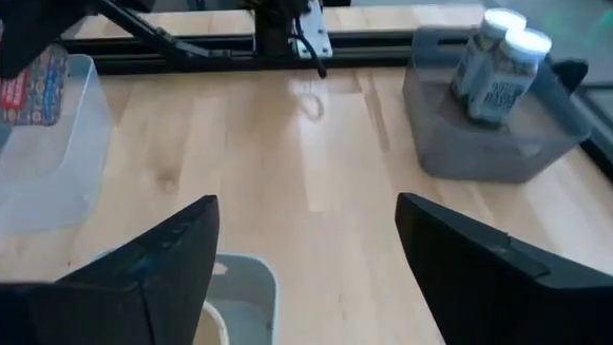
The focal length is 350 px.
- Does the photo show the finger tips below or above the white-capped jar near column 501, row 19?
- The finger tips appear below the white-capped jar near column 501, row 19 in the photo.
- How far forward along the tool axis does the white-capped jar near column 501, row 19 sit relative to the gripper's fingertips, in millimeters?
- Close to 341 mm.
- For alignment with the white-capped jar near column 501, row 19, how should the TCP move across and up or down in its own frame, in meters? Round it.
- Shift 0.26 m to the right and 0.06 m up.
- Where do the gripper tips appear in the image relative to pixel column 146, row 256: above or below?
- The gripper tips appear above pixel column 146, row 256 in the image.
